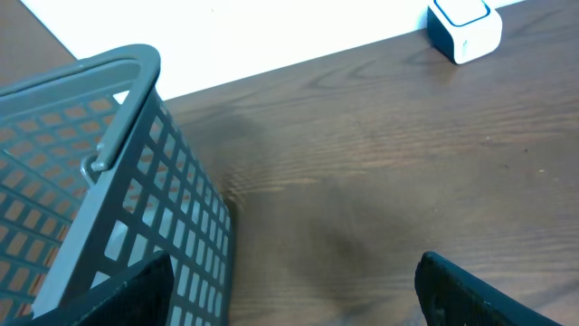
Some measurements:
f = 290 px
**The surface at [538, 149] — depth?
A: 27.5 centimeters
B: 40.0 centimeters**
B

**is the surface at [297, 181] more distant from the lens than the surface at [90, 62]
A: Yes
B: No**
A

**How far from the camera would you say the surface at [512, 36] is?
A: 54.8 centimeters
B: 114.6 centimeters**
A

**What depth would a depth sensor at the camera report for the surface at [183, 121]?
A: 104.1 centimeters
B: 69.0 centimeters**
B

**Work out how far the surface at [512, 36] is from the surface at [183, 121].
A: 145.8 centimeters
B: 70.1 centimeters
C: 303.4 centimeters**
B

**Looking at this photo, what's the depth of the surface at [71, 31]?
A: 104.6 centimeters
B: 39.0 centimeters
C: 23.8 centimeters
D: 63.8 centimeters**
D

**Is it more than 17 centimeters from the camera to the surface at [353, 264]?
A: No
B: Yes**
B

